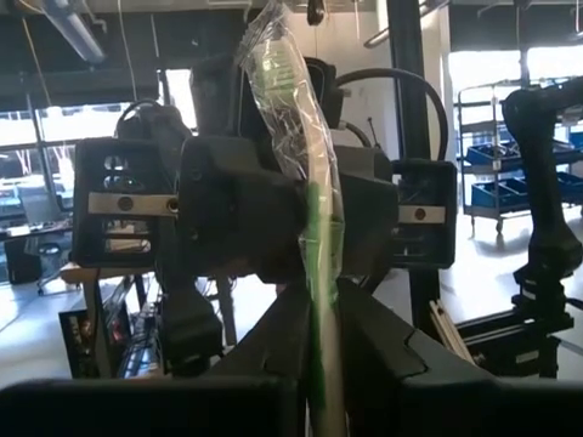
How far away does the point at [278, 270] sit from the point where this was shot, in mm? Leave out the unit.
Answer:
134
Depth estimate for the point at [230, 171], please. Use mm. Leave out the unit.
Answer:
146
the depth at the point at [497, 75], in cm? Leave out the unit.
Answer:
483.6
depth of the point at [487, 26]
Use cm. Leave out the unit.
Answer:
478.7
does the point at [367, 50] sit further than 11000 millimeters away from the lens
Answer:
No
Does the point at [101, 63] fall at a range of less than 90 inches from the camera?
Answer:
No
